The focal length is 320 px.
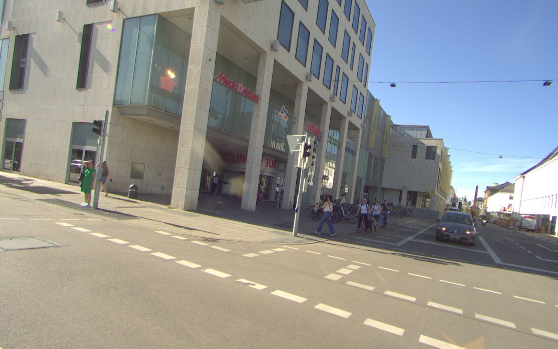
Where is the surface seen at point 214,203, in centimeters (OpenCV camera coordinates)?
(-435, 186, 2147)

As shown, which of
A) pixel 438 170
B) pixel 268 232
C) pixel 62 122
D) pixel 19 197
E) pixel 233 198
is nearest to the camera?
pixel 268 232

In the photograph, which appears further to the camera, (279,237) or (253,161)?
(253,161)

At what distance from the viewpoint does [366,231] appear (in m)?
15.3

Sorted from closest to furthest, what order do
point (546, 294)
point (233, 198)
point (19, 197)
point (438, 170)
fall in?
point (546, 294) → point (19, 197) → point (233, 198) → point (438, 170)

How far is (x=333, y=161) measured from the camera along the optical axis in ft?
130

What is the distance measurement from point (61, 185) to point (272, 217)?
40.6 ft

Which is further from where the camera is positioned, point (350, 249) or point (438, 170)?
point (438, 170)

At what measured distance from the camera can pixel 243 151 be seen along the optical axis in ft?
93.0

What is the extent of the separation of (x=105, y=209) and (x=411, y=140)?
60.4 m

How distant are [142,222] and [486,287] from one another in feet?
31.8

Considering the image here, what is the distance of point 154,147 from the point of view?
2003 centimetres

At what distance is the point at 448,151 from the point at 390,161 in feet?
37.9

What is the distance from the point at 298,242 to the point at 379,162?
58001 mm

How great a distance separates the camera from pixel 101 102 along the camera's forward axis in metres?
17.7

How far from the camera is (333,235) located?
13135 millimetres

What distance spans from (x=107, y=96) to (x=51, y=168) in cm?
607

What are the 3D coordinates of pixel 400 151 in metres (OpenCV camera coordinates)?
(23.98, -4.20, 63.27)

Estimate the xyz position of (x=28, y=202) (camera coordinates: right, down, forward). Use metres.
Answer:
(-9.41, 1.00, 11.83)

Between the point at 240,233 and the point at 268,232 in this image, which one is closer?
the point at 240,233

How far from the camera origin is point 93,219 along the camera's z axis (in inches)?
378

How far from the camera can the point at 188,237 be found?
8901 mm

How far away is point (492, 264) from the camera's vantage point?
11113 mm
